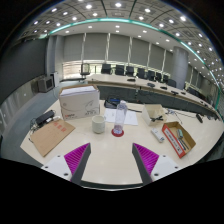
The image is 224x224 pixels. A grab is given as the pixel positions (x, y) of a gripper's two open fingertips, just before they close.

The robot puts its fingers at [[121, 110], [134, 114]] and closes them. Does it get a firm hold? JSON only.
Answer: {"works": false, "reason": "finger_hits_object"}

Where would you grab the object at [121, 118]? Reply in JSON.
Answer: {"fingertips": [[115, 106], [129, 110]]}

